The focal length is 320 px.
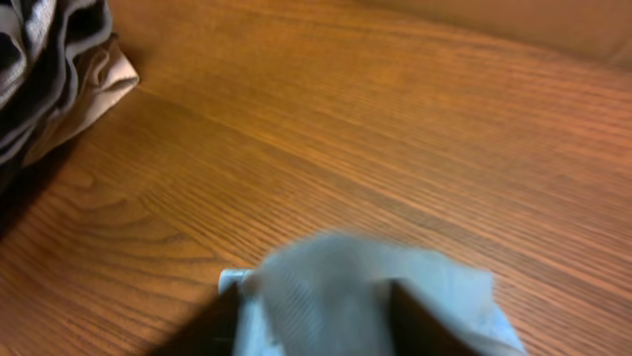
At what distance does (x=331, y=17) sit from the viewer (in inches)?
11.63

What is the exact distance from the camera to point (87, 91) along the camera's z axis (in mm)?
275

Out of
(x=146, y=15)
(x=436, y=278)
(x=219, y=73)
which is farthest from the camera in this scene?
(x=146, y=15)

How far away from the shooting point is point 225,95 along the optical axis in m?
0.278

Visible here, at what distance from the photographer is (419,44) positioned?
269 millimetres

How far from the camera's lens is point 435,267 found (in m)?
0.196

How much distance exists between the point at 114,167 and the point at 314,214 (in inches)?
6.92

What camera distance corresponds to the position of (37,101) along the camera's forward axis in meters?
0.240

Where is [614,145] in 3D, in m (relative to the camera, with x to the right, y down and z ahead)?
(0.201, -0.021, 0.211)

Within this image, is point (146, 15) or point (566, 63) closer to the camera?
point (566, 63)

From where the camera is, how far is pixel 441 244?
20.3 cm

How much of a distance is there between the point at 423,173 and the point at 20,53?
0.291m

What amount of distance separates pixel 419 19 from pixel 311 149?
155mm

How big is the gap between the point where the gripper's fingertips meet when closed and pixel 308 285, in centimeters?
10.0

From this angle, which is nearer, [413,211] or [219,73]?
[413,211]

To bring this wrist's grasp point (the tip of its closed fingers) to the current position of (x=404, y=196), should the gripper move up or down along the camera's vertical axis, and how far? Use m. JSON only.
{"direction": "up", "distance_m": 0.022}

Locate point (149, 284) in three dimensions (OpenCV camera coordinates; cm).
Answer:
(-11.4, 7.5, 22.2)

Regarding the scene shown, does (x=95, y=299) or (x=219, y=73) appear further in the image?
(x=219, y=73)

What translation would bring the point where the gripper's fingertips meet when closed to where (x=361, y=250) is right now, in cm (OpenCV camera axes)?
(3.2, 1.3, 11.1)

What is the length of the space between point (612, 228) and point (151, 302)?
297 millimetres

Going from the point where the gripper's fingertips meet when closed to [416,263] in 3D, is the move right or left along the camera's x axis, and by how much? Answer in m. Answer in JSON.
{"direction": "right", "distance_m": 0.064}

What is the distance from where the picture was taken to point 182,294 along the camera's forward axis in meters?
0.216

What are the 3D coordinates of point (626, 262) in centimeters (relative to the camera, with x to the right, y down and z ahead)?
(18.1, 5.0, 18.4)

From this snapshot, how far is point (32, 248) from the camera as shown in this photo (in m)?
0.247

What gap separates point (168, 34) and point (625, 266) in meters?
0.404

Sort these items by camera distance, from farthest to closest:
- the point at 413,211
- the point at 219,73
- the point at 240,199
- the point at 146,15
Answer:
1. the point at 146,15
2. the point at 219,73
3. the point at 240,199
4. the point at 413,211

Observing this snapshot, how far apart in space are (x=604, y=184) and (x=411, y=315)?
20.9cm
